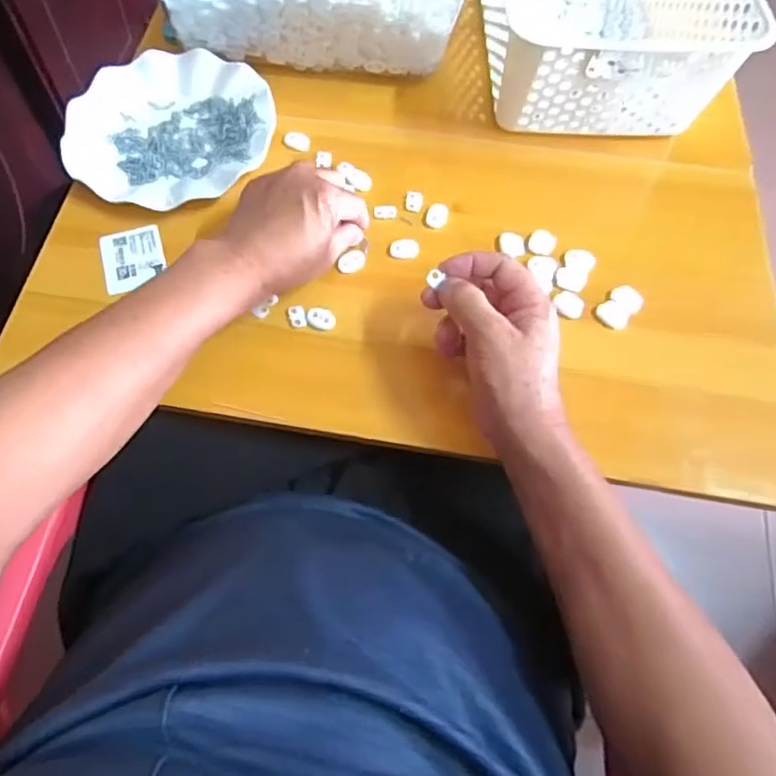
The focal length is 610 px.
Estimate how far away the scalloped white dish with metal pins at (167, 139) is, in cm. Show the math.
Edge pixels: (63, 131), (274, 131)
Actual span ≈ 19.4 cm
Span in the image = 274 - 63 = 211 px
Distance = focal length * actual span / span in the image = 610 * 19.4 / 211 = 56.1 cm
